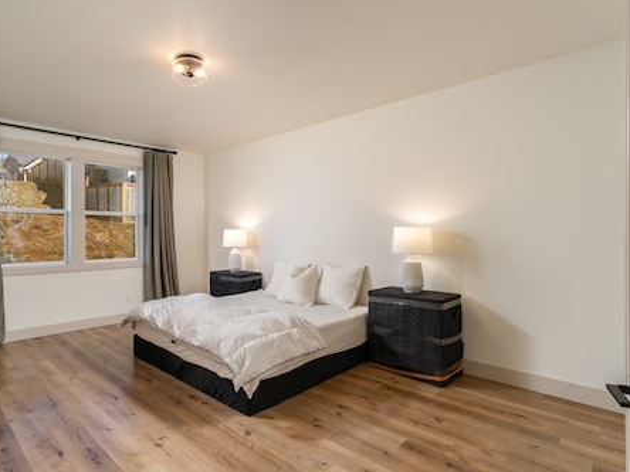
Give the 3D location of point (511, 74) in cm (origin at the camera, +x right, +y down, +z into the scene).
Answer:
(158, -134, 329)

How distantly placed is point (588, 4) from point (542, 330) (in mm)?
2265

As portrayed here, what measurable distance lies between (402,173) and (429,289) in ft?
3.86

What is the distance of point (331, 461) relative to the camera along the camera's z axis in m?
2.12

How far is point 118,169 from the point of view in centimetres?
496

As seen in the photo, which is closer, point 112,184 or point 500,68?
point 500,68

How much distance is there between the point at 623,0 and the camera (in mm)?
2397

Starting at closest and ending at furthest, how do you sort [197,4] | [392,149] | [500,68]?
[197,4], [500,68], [392,149]

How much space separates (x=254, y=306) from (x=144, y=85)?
7.74ft

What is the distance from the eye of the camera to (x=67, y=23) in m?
2.07

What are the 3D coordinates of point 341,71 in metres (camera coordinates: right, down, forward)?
(0.19, -1.36, 3.06)

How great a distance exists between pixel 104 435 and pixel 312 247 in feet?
9.74

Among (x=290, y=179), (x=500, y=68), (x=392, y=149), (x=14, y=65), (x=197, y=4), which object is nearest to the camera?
(x=197, y=4)

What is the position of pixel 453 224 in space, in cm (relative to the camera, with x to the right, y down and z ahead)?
(122, -11, 359)

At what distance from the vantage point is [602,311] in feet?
9.83

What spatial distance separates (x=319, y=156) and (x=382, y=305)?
6.50 feet

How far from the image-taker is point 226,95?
11.3 feet

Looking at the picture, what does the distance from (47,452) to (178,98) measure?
3013 mm

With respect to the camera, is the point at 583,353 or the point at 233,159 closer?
the point at 583,353

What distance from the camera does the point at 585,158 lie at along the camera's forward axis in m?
3.03

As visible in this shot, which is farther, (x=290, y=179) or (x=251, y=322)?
(x=290, y=179)

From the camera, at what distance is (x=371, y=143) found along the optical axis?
4093 mm

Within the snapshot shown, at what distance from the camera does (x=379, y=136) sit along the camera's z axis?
158 inches
